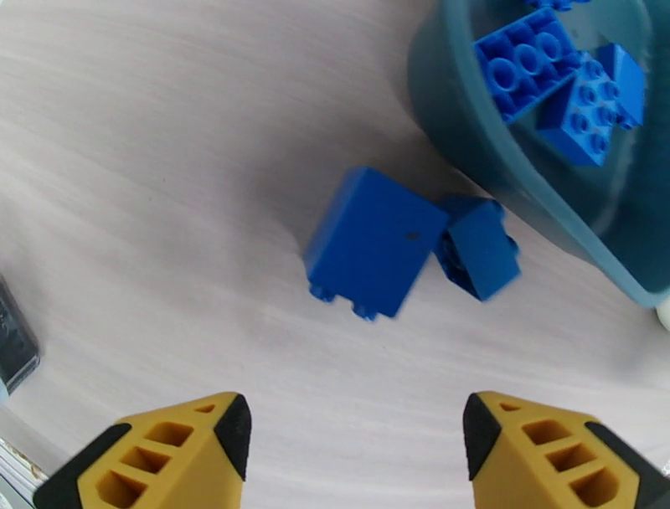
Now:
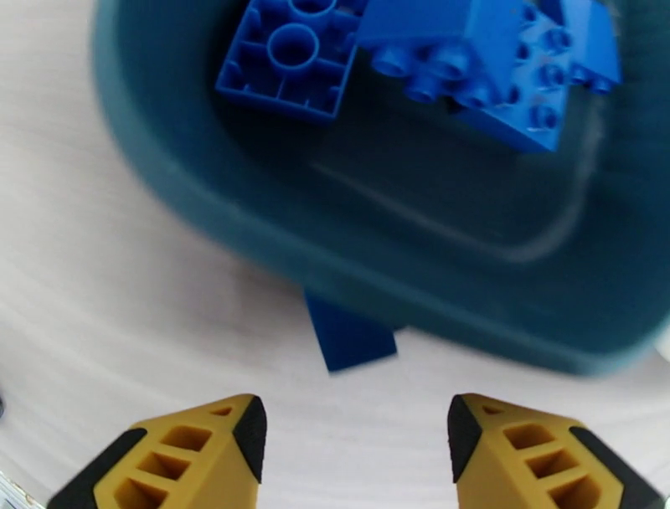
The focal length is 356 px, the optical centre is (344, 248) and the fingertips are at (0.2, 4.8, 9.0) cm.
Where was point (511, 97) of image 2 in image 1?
[582, 126]
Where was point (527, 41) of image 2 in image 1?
[593, 88]
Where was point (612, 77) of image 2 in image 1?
[637, 118]
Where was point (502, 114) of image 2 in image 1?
[576, 136]
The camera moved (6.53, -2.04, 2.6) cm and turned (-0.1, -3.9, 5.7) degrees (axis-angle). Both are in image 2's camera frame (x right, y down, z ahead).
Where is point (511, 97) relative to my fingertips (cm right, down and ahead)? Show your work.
Match in image 1: (582, 126)
Lens distortion: too large to triangulate
Depth ≈ 8.9 cm
Right of the camera ≈ 5.0 cm
Down from the camera ≈ -4.5 cm
Offset = (right, down, depth) − fingertips = (5.0, -4.5, 8.9) − (0.2, 4.8, 9.0) = (4.8, -9.3, -0.1) cm
Would closing now pinch that exact spot? no
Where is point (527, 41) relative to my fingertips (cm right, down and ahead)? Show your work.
Match in image 1: (593, 88)
Lens distortion: too large to triangulate
Depth ≈ 8.2 cm
Right of the camera ≈ 5.7 cm
Down from the camera ≈ -6.4 cm
Offset = (right, down, depth) − fingertips = (5.7, -6.4, 8.2) − (0.2, 4.8, 9.0) = (5.5, -11.2, -0.8) cm
Would closing now pinch that exact spot? no
